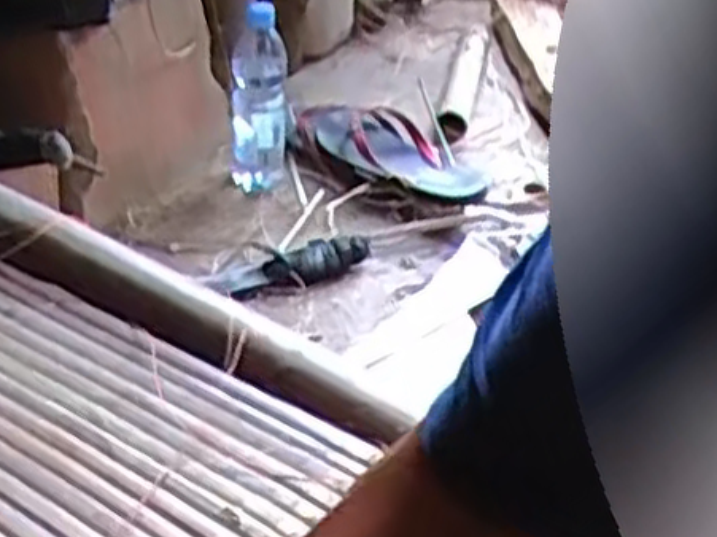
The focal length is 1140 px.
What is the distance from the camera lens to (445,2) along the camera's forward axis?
2076 millimetres

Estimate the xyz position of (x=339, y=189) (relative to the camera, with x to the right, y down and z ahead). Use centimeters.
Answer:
(-2.4, -9.9, 143.3)

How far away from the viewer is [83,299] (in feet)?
2.366

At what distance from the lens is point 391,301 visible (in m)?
1.308

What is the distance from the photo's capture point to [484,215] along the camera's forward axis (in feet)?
4.662

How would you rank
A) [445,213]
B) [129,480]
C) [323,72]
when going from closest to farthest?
[129,480] → [445,213] → [323,72]

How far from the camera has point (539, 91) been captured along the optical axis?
5.874ft

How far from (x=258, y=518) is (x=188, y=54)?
0.975 m

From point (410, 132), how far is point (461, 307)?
379mm

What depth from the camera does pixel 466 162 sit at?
1563 mm

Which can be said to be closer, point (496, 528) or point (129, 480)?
point (496, 528)

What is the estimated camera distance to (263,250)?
52.48 inches

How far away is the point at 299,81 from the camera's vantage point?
1.743 meters

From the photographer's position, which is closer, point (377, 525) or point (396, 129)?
point (377, 525)

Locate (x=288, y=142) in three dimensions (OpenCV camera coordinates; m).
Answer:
(-0.093, -0.169, 1.523)

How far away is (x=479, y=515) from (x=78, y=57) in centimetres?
104.0

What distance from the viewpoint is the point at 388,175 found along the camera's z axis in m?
1.477

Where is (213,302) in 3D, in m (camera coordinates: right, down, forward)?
(-0.091, 0.021, 0.713)

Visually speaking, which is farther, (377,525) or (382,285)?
(382,285)

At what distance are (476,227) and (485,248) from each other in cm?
3.6

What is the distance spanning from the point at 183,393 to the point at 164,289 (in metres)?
0.085

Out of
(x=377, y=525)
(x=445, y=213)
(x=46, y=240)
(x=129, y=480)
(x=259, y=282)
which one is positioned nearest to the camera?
(x=377, y=525)

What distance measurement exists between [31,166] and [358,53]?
88.9 centimetres
